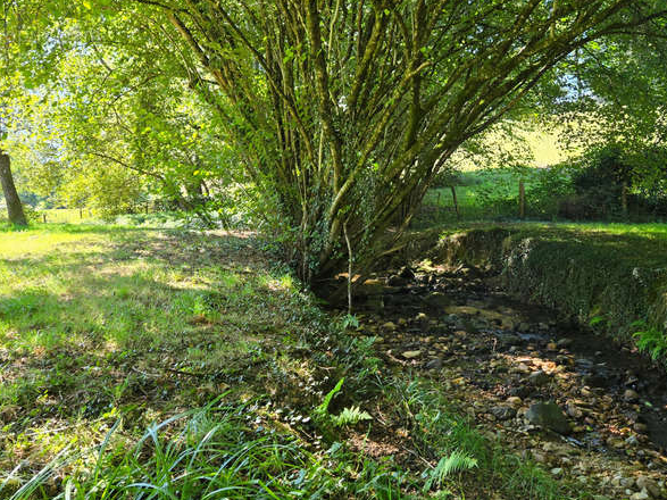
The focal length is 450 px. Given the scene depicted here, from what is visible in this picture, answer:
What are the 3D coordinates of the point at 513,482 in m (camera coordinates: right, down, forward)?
(1.23, 1.58, 2.99)

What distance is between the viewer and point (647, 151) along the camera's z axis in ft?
28.1

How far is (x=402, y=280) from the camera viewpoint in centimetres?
1048

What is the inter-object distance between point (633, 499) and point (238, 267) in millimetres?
6290

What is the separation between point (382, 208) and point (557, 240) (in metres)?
4.09

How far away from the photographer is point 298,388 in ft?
11.3

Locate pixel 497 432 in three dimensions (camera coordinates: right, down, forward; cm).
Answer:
(144, 160, 384)

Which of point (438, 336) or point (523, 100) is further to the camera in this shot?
point (523, 100)

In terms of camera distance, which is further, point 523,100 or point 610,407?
point 523,100

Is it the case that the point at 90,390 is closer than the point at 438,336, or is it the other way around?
the point at 90,390

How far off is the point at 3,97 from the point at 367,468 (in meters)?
6.54

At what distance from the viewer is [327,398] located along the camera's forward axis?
323 cm

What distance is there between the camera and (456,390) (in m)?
4.72

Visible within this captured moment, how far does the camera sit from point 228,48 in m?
5.97

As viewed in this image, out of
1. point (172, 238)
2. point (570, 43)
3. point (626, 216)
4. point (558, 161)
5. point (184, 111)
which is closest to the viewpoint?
point (570, 43)

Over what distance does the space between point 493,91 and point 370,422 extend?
444 cm

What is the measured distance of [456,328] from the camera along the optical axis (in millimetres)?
6900

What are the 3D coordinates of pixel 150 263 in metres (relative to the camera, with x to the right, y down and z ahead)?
(-3.10, 0.22, 7.81)

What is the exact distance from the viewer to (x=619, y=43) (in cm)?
790

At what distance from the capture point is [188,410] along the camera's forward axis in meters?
2.77

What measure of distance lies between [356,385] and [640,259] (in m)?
4.92

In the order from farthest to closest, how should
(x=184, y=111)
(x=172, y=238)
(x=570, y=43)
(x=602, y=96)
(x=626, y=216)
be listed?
1. (x=626, y=216)
2. (x=172, y=238)
3. (x=184, y=111)
4. (x=602, y=96)
5. (x=570, y=43)

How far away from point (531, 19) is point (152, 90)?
8.27m
